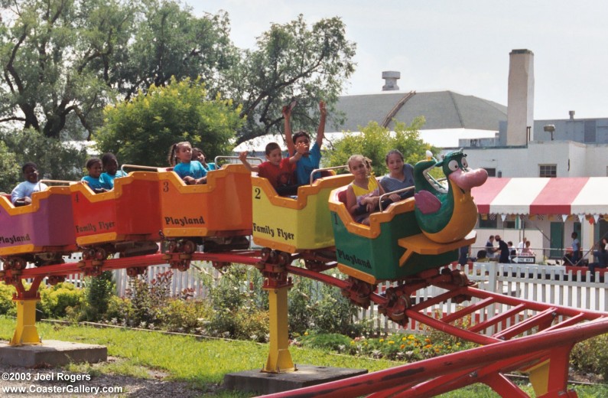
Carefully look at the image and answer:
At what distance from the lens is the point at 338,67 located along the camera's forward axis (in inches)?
1561

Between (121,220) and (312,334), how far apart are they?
357 centimetres

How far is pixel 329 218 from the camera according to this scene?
7371mm

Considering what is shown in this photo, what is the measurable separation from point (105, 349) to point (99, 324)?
3.36 meters

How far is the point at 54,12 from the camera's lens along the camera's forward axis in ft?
125

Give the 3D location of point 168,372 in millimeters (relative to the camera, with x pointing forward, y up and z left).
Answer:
(8984, -1910, 1492)

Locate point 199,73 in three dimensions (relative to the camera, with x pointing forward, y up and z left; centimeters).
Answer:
(3988, 612, 513)

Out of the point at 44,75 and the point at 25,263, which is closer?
the point at 25,263

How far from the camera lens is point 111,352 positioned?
33.5ft

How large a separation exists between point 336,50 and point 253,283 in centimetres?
2830

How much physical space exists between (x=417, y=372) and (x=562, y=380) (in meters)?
0.94

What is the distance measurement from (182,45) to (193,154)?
30738mm

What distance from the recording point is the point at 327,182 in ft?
24.0

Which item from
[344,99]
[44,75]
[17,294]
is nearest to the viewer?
[17,294]

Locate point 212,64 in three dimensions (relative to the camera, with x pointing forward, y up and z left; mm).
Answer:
(40688, 6702, 4544)

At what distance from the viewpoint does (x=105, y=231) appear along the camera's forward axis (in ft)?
28.9

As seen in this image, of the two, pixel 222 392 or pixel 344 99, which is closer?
pixel 222 392

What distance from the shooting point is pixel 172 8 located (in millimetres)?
39438

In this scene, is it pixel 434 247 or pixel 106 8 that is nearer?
pixel 434 247

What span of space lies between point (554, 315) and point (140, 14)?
37.0 meters

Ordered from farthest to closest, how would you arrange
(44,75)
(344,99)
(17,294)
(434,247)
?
(344,99) > (44,75) > (17,294) > (434,247)

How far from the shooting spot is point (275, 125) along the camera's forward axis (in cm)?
4031

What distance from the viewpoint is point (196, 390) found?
26.0 ft
